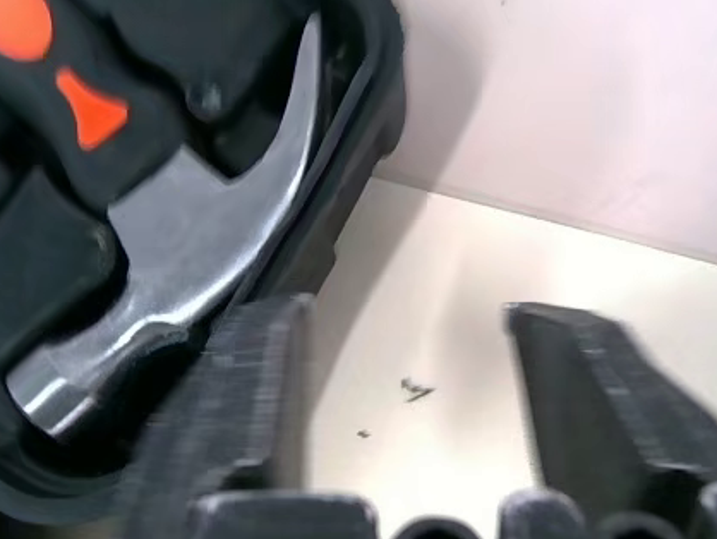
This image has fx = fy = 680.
Q1. What depth would a depth sensor at the camera report for the hammer at column 192, row 277? Answer in m.
A1. 0.148 m

Q2. I need the actual distance from pixel column 235, row 148 to the hammer at column 192, row 277, not the on-screen one. Answer in m.
A2. 0.034 m

Q3. Please determine whether pixel column 235, row 148 is closer to the camera than pixel column 688, row 356.
A3. no

Q4. How long would a straight line from pixel column 163, row 186 to pixel column 575, row 327 be? Answer in m.
A4. 0.105 m

